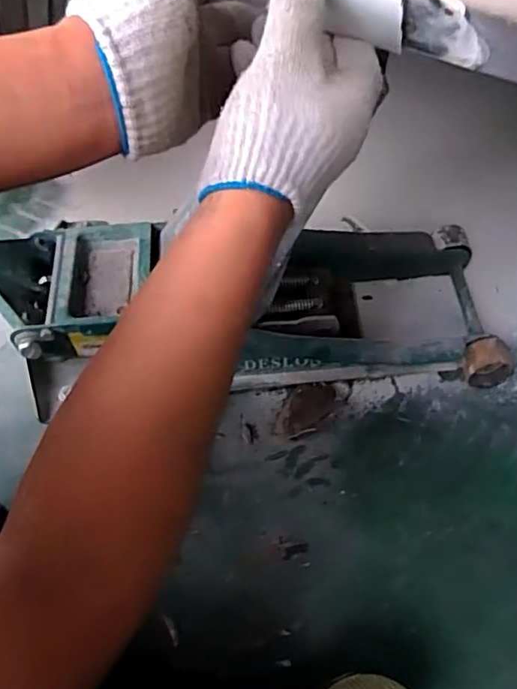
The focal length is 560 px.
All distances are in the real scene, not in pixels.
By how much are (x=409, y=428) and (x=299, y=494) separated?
0.173 m

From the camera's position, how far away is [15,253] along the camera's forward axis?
0.711 metres

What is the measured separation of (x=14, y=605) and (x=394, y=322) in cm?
67.0

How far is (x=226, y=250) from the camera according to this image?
32.0 centimetres

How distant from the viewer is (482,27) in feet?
1.061

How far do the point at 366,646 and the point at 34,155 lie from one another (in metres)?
0.546

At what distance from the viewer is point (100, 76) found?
339 mm

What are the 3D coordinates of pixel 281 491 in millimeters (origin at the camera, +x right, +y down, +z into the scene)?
(30, 186, 679)

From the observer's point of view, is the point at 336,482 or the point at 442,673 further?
the point at 336,482

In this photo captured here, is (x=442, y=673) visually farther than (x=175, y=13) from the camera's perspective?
Yes

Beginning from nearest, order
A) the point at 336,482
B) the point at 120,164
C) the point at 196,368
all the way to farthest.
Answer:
the point at 196,368, the point at 336,482, the point at 120,164

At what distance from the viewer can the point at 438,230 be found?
851 mm

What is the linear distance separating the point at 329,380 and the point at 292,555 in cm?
24.3

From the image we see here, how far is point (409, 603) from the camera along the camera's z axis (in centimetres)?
59.3

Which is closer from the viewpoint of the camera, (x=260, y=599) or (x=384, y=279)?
(x=260, y=599)

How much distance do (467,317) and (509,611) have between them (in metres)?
0.393

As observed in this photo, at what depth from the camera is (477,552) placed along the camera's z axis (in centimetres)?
62.0

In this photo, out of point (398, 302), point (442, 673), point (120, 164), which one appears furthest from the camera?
point (120, 164)

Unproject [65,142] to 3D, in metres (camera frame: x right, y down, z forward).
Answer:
(-0.107, -0.111, 0.344)

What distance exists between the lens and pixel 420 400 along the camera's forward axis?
0.745 metres

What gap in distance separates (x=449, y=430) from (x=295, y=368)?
221 millimetres

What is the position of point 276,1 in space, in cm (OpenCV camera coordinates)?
(1.2, -18.4, 33.4)

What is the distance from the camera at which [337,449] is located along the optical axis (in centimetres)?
71.3
